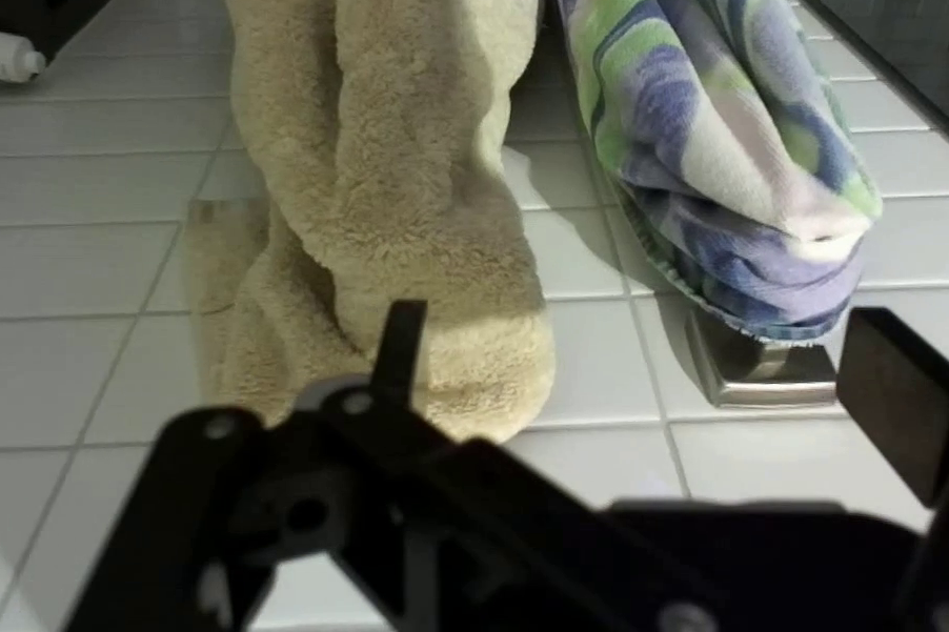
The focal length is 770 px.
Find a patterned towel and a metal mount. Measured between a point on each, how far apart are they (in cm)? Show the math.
Patterned towel: pixel (717, 75), depth ≈ 32.8 cm
Metal mount: pixel (759, 373), depth ≈ 30.2 cm
Difference in the image plane ≈ 12.3 cm
Depth difference = 32.8 − 30.2 = 2.6 cm
Straight-line distance = √(difference in the image plane² + depth difference²) = √(12.3² + 2.6²) = 12.6 cm
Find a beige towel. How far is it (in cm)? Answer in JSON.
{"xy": [421, 105], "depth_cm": 28.9}
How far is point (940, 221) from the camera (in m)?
0.408
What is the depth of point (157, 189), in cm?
42.9
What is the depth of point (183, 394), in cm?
31.0
